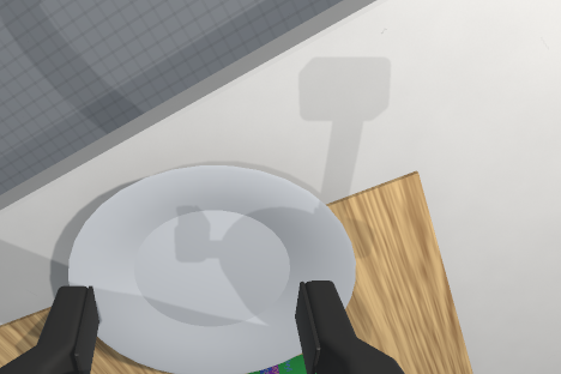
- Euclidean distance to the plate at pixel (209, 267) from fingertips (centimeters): 16.2
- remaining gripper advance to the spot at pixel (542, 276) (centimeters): 12.7
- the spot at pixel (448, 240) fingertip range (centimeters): 22.1
